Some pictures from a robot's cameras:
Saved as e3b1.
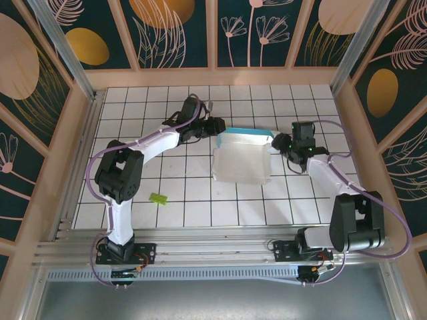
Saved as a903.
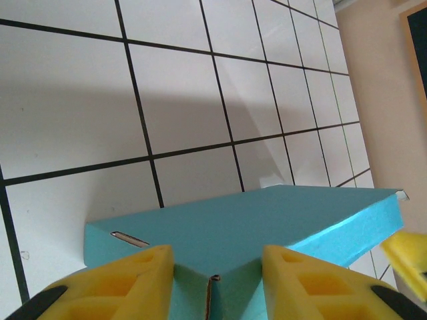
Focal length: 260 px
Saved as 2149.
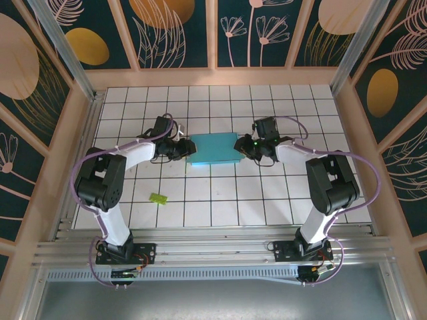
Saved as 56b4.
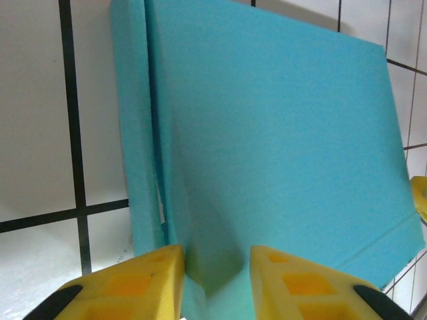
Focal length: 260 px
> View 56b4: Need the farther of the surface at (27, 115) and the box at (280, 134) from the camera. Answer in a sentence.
The box at (280, 134) is farther.
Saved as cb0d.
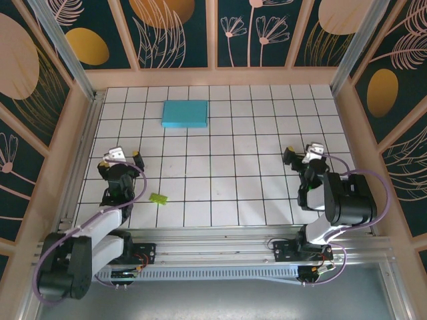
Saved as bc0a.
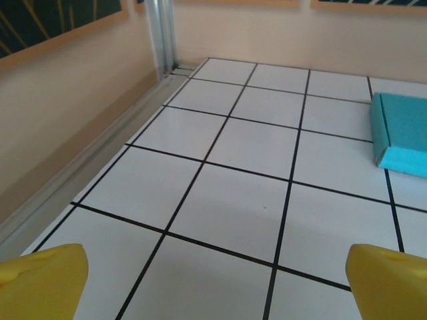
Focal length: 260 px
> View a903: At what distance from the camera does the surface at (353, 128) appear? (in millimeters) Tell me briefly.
Roughly 518 mm from the viewpoint.
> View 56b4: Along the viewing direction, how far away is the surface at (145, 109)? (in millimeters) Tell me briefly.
100 mm, roughly.
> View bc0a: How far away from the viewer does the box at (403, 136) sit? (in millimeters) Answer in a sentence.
That's 286 mm.
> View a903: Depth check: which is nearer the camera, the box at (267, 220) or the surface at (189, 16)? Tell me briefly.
Going with the box at (267, 220).
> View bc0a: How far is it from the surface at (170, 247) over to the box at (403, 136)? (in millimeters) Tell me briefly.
About 271 mm apart.
